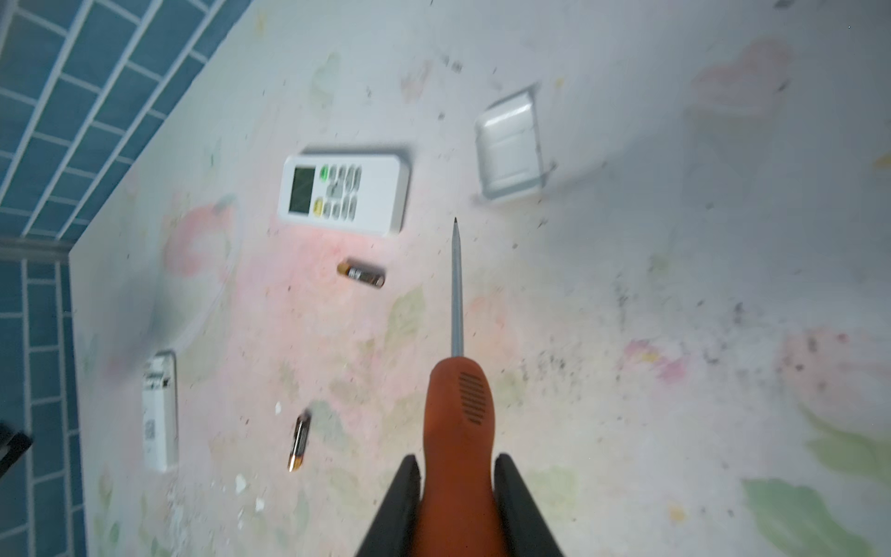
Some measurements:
If a grayscale depth render shows close things white and distant things black, which would be blacker, the face-down remote at 159,410 or the face-up remote at 345,193?
Answer: The face-down remote
If the face-up remote at 345,193 were picked up and set down right beside the face-down remote at 159,410, would it have moved mostly away from the camera or toward the camera?
Answer: Away from the camera
After rotating the image 180 degrees, is the face-up remote at 345,193 on the left or right of the face-down remote at 159,410?
Answer: Left
If a vertical line swept across the image from right to left, which would it hit last: the face-up remote at 345,193 or the face-down remote at 159,410?
Answer: The face-down remote
